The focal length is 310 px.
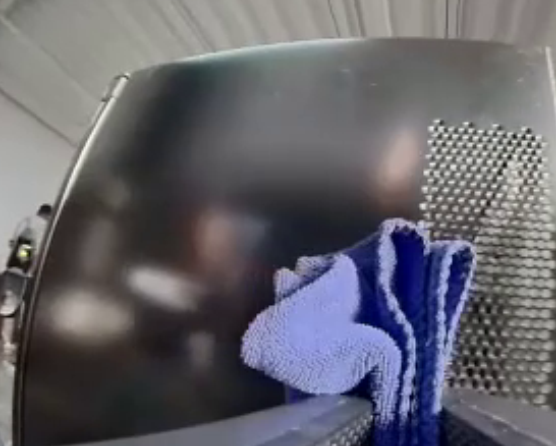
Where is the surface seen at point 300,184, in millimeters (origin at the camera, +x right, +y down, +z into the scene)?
(10, -19, 153)

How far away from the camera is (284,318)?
3.62 inches

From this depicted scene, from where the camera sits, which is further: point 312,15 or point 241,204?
point 312,15

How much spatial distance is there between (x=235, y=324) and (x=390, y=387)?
3.21 inches

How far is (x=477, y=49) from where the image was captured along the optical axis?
14.0 centimetres

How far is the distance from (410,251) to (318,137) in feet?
0.29

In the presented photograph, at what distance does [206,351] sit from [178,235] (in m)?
0.06

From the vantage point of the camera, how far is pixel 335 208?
14.0cm

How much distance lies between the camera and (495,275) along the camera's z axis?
9.9 cm

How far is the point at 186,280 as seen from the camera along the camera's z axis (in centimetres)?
16.2

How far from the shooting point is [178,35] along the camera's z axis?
2.43 meters

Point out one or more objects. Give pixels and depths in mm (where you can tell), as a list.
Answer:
- glossy black mini fridge (212, 241): 163 mm
- bunched blue microfibre cloth (355, 322)

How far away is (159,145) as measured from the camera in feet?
0.69

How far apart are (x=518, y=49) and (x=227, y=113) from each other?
0.594 feet

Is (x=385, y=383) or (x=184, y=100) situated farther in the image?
(x=184, y=100)

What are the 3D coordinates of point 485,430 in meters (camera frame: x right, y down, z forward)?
(0.048, 0.055, 0.056)

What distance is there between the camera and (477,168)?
0.12 metres

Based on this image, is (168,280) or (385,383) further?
(168,280)
